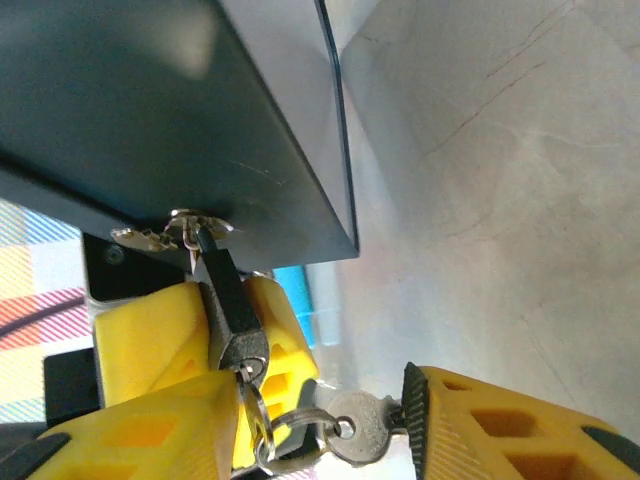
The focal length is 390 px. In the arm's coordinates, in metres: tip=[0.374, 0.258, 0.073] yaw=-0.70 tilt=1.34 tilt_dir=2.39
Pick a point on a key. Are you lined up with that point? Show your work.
Key: at (370, 419)
Spot straight below the gripper: (538, 348)
Offset right in the image: about 0.003 m
Offset up in the image: about -0.009 m
Image right, in the arm's axes = (cos(yaw), sin(yaw)) = (cos(-0.70), sin(-0.70)) = (0.765, -0.644)
Image up, in the arm's axes = (-sin(yaw), cos(yaw)) = (0.644, 0.765)
Move = offset right * image right + offset up * image up = 0.003 * (0.765, -0.644) + (-0.009) * (0.644, 0.765) = (-0.004, -0.009) m
Goal = tip + move = (0.374, 0.258) + (-0.004, -0.009) = (0.370, 0.249) m
Distance to move = sqrt((-0.004)^2 + (-0.009)^2) = 0.010 m
Lined up (within 0.02 m)? 0.010 < 0.02, so yes
